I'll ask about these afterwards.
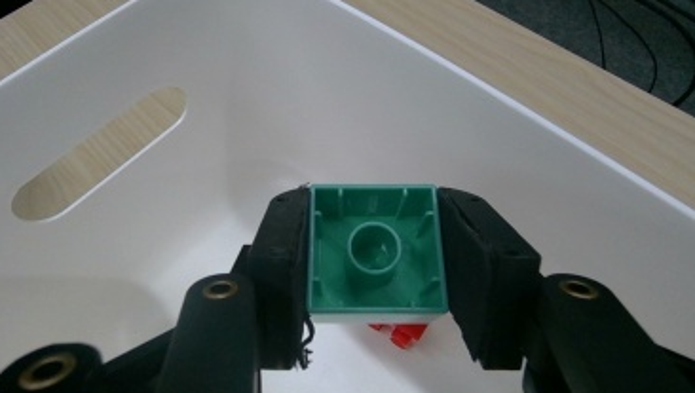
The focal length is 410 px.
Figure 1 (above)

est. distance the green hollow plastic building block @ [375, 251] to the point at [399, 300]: 1.3 cm
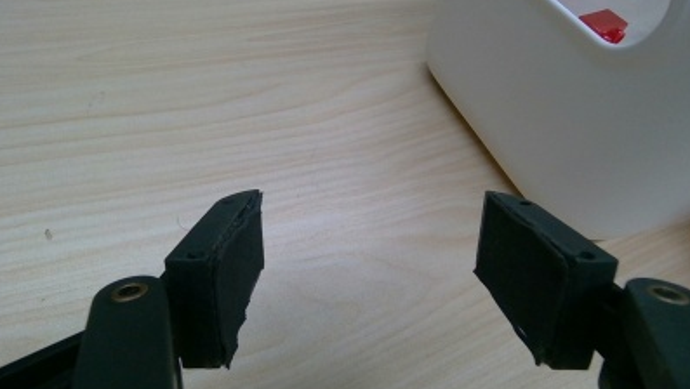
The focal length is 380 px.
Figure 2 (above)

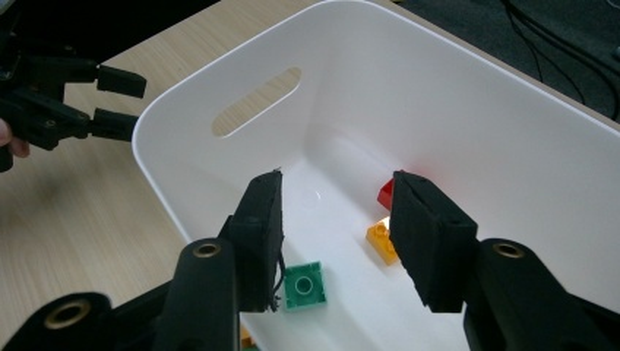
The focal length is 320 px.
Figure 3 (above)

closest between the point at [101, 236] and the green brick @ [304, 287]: the green brick @ [304, 287]
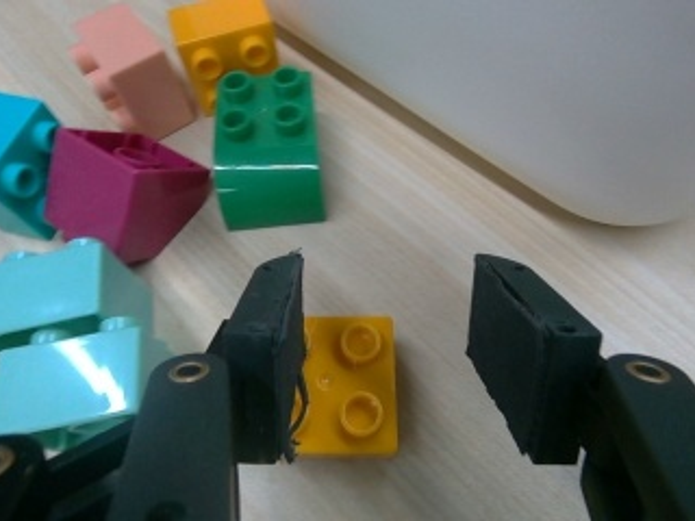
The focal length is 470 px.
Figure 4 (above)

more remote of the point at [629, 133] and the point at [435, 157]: the point at [435, 157]
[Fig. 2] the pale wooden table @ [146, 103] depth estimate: 20.4 cm
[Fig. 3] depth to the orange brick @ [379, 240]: 25.9 cm
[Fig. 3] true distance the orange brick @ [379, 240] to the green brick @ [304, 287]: 7.0 cm
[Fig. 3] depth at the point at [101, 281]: 28.0 cm
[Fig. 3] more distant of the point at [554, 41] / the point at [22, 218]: the point at [554, 41]
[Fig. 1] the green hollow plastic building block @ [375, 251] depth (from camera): 10.2 cm
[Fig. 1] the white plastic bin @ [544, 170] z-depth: 13.1 cm
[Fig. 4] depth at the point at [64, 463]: 5.8 cm
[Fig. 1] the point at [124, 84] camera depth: 16.2 cm
